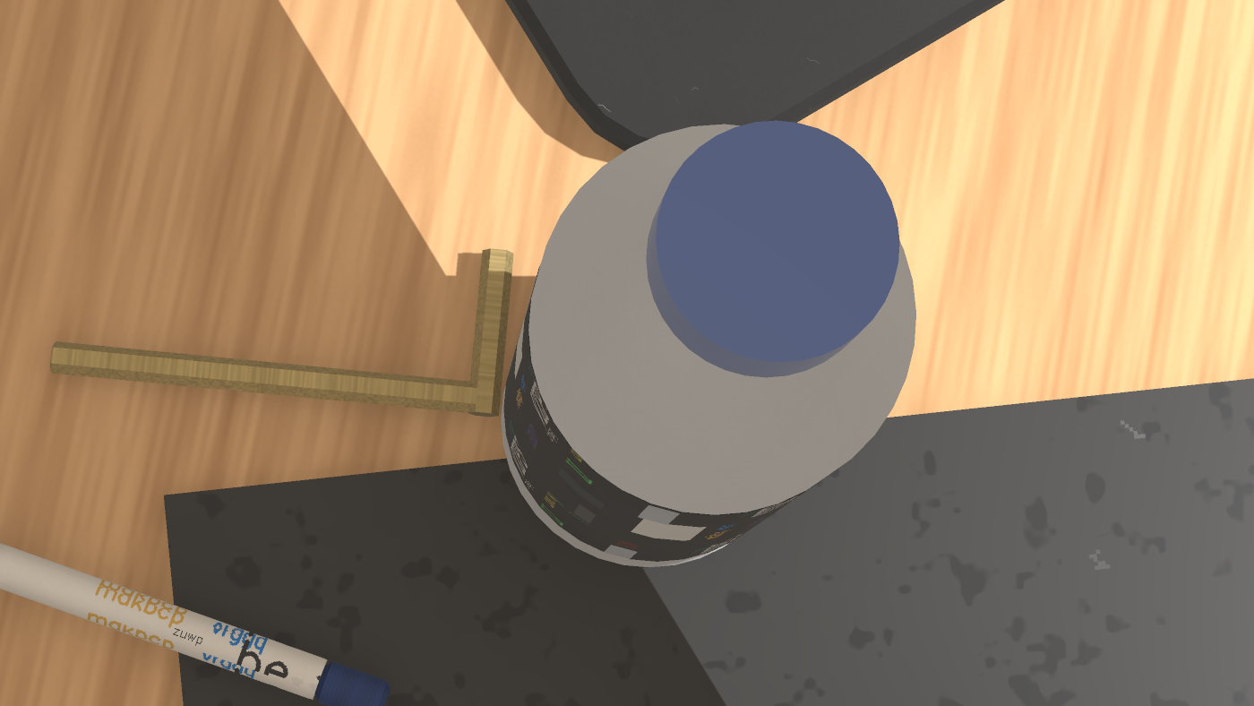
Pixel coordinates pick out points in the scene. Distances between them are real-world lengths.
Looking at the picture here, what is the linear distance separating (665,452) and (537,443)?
63 millimetres

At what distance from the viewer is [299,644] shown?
497 millimetres

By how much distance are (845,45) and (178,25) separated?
0.12 m

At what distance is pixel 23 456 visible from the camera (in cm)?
50.0

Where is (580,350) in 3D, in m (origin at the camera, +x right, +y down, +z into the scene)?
(-0.006, 0.000, 0.376)

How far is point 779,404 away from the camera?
36.3 centimetres

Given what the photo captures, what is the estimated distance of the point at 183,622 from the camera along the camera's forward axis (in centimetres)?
48.9

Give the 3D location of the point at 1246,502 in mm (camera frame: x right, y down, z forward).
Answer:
(115, 28, 515)

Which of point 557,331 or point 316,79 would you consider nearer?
point 557,331

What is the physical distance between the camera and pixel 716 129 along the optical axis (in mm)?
389

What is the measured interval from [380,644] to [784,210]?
18.6 centimetres

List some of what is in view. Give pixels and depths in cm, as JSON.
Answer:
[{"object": "bottle", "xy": [707, 340], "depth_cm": 33.6}]

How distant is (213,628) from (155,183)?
84mm

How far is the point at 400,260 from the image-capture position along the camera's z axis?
512mm

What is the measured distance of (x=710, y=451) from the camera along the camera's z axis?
1.224 ft

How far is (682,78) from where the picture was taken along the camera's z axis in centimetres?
51.1

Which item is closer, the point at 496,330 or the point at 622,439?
the point at 622,439

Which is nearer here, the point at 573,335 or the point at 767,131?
the point at 767,131
